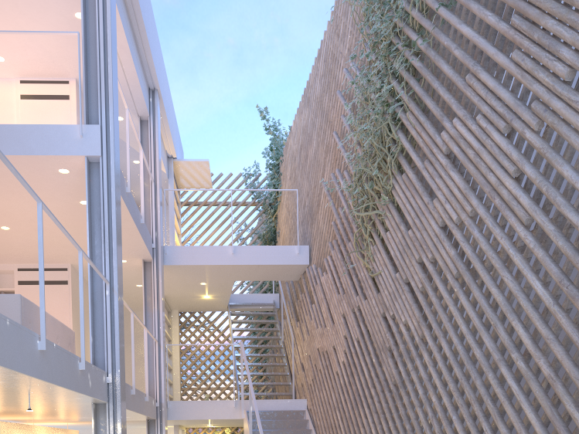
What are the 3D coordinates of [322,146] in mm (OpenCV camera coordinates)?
(262, -506, 5612)

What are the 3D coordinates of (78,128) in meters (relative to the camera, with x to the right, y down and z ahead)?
(-1.13, -0.44, 3.83)

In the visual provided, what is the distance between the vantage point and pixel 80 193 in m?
4.25

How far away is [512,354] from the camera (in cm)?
215

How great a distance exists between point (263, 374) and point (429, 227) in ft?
11.5

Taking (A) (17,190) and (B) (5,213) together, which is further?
(B) (5,213)

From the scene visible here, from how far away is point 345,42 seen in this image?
16.7 ft

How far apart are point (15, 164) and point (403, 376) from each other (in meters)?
2.44

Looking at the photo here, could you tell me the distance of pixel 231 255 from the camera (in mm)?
5762

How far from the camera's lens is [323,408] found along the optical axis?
4829mm

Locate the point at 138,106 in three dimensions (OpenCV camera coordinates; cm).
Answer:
(-121, -82, 580)

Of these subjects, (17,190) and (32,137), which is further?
(17,190)

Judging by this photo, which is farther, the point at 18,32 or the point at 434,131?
the point at 18,32

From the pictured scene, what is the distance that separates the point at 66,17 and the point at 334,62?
6.04 ft

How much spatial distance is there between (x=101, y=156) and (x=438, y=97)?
1.77 m

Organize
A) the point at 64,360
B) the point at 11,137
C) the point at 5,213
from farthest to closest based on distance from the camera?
the point at 5,213, the point at 11,137, the point at 64,360

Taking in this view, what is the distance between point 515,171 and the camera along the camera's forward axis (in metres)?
2.35

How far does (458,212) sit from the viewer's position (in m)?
2.75

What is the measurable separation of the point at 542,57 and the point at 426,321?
1.27 meters

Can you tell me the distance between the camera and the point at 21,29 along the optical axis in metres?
4.90

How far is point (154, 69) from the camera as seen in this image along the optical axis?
5772 millimetres

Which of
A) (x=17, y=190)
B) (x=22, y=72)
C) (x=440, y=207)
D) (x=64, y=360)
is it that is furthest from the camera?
(x=22, y=72)

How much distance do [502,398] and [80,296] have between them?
6.18 feet
